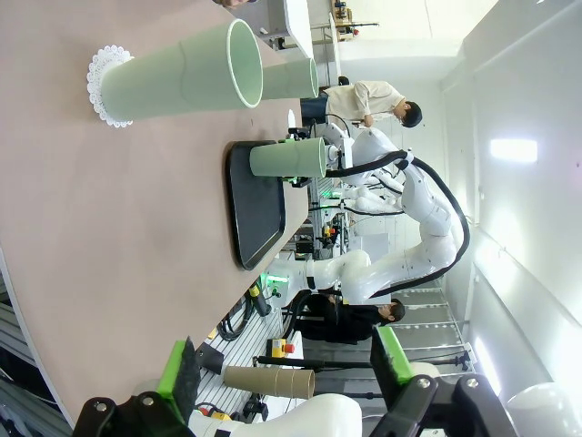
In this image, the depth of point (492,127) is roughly three hundred nine centimetres.
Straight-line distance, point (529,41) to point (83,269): three hundred thirty-nine centimetres.
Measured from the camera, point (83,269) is twenty-eight centimetres away.
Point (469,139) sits three hundred sixty-six centimetres from the camera.
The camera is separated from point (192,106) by twenty-eight centimetres.
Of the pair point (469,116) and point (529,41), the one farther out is point (469,116).
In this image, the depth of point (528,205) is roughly two hundred forty-nine centimetres.
